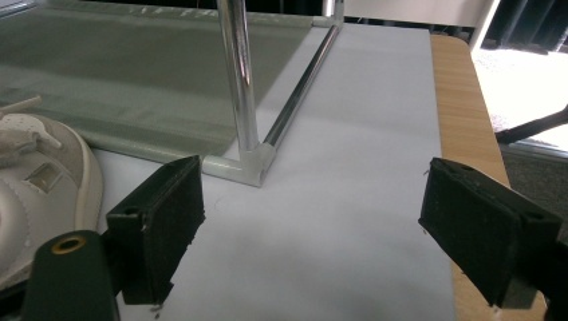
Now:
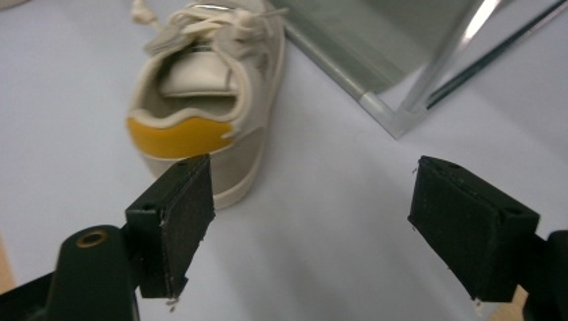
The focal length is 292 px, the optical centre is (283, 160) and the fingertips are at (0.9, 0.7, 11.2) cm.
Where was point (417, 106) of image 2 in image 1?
[252, 140]
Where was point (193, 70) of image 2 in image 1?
out of view
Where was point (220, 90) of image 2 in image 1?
out of view
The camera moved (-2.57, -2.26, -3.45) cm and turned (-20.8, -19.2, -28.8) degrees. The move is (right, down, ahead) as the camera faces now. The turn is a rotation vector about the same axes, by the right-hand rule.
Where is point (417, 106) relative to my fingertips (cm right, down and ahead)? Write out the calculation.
Same point in image 1: (252, 140)
Lens distortion: small
With the camera's turn undone = (252, 140) rotated by (20.8, 19.2, 28.8) degrees = (395, 39)
Shift in y = 39 − 106 = -67 px
Pixels from centre = 39 − 160 = -121 px
Depth = (focal length × move down − pixels from centre × move ahead) / shift = (292 × (-2.26) − (-121) × (-3.45)) / (-67) = (-659.92 − 417.45) / (-67) = -1077.37 / (-67) = 16.1 cm
Right of the camera = (x − centre x) × depth / focal length = (417 − 283) × 16.1 / 292 = 7.4 cm
Down from the camera = (y − centre y) × depth / focal length = (106 − 160) × 16.1 / 292 = -3.0 cm
From the fingertips = (right, down, depth) − fingertips = (7.4, -3.0, 16.1) − (0.9, 0.7, 11.2) = (6.5, -3.7, 4.9) cm
Would closing now pinch that exact spot? no
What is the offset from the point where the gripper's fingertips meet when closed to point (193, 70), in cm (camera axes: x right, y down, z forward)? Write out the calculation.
Same point in image 1: out of view, so can't triangulate
Depth by eye ≈ 14.9 cm
Right of the camera = (x − centre x) × depth / focal length = (193 − 283) × 14.9 / 292 = -4.6 cm
Down from the camera = (y − centre y) × depth / focal length = (70 − 160) × 14.9 / 292 = -4.6 cm
From the fingertips = (right, down, depth) − fingertips = (-4.6, -4.6, 14.9) − (0.9, 0.7, 11.2) = (-5.5, -5.3, 3.7) cm
Would closing now pinch that exact spot? no
